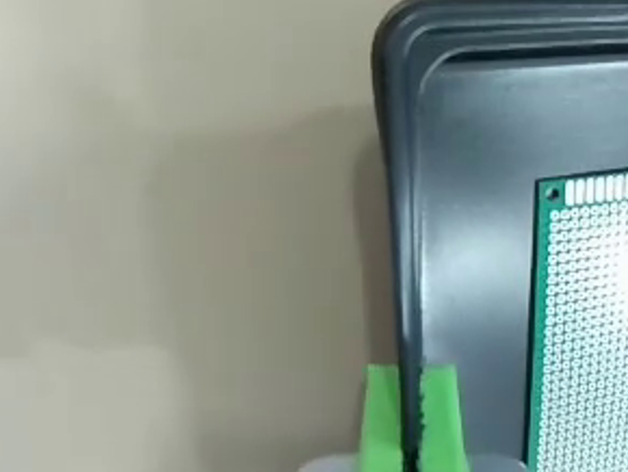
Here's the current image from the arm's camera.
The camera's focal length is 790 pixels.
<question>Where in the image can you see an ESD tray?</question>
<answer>column 471, row 211</answer>
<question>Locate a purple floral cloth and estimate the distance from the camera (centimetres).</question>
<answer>purple floral cloth not found</answer>
